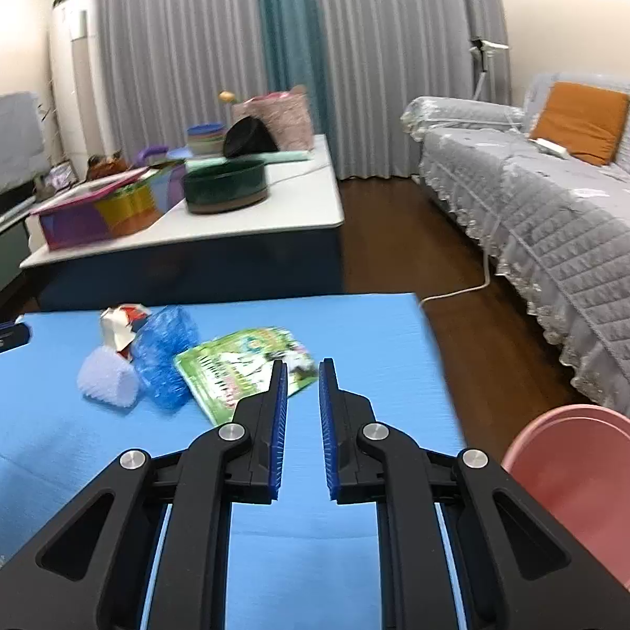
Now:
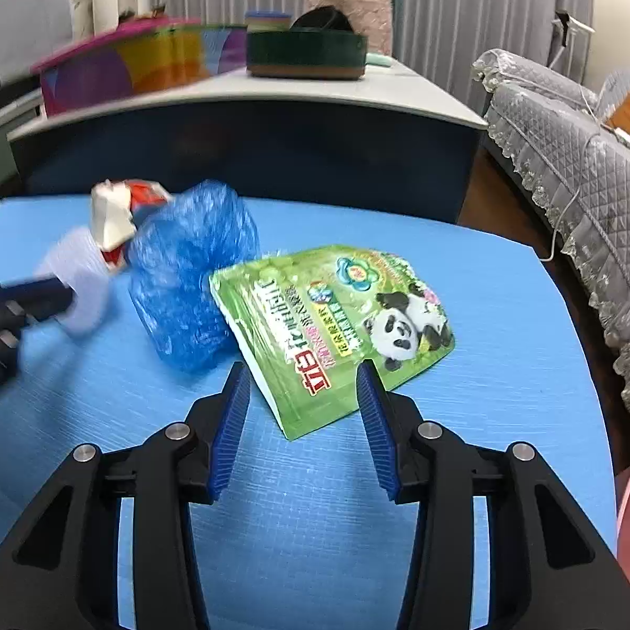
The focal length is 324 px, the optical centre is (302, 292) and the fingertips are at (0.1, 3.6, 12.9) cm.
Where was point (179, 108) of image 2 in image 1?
[144, 249]
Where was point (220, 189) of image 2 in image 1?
[173, 309]
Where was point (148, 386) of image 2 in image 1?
[150, 418]
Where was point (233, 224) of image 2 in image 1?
[183, 328]
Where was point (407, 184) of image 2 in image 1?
[302, 274]
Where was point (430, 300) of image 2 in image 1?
[300, 351]
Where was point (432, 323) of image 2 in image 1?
[300, 365]
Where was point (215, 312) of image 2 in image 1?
[178, 375]
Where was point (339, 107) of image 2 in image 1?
[245, 236]
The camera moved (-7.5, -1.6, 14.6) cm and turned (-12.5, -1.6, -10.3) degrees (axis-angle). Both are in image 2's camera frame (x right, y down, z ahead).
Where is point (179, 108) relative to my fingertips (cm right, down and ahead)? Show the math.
In image 1: (144, 249)
Lens distortion: too large to triangulate
Depth by eye ≈ 24.3 cm
Right of the camera ≈ -11.1 cm
Down from the camera ≈ -16.7 cm
From the fingertips = (right, down, depth) - fingertips = (-11.1, -16.7, 24.3) - (0.1, 3.6, 12.9) = (-11.2, -20.3, 11.4) cm
Between the fingers? no
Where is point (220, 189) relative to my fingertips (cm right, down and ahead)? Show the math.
In image 1: (173, 309)
Lens distortion: too large to triangulate
Depth by eye ≈ 18.0 cm
Right of the camera ≈ -4.8 cm
Down from the camera ≈ -6.1 cm
From the fingertips = (right, down, depth) - fingertips = (-4.8, -6.1, 18.0) - (0.1, 3.6, 12.9) = (-4.9, -9.7, 5.1) cm
Between the fingers? no
